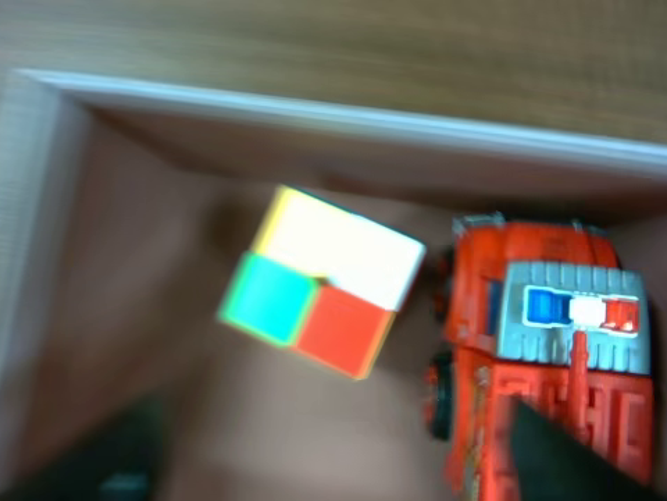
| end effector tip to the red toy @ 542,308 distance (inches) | 2.8 |
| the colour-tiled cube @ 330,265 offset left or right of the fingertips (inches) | left by 0.1 |
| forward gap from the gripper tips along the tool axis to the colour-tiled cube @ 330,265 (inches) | 2.4 |
